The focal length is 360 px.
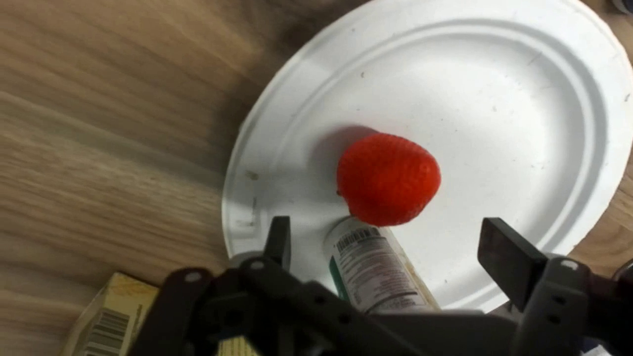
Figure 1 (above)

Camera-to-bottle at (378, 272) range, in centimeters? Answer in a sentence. Relative to the camera, the bottle at (378, 272) sits at a depth of 16.7cm.
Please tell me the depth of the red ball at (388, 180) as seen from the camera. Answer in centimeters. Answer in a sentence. The distance between the lens and the red ball at (388, 180) is 15.1cm.
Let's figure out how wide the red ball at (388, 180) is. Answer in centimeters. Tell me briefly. Edge to edge, the red ball at (388, 180) spans 4.3cm.
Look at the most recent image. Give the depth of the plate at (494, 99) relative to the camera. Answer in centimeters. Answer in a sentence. In camera coordinates, the plate at (494, 99) has a depth of 18.5cm.
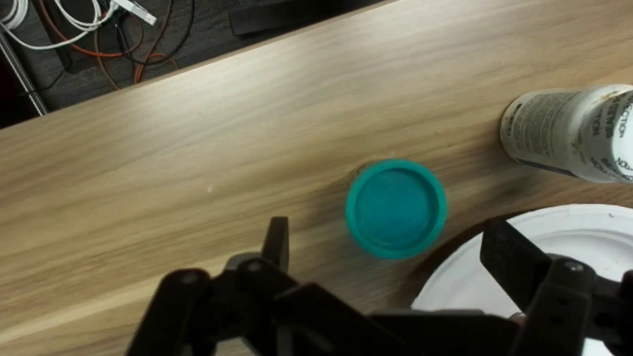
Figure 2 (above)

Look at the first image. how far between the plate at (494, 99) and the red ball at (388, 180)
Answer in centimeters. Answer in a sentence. Measured point to point, the plate at (494, 99) and the red ball at (388, 180) are 8.1cm apart.
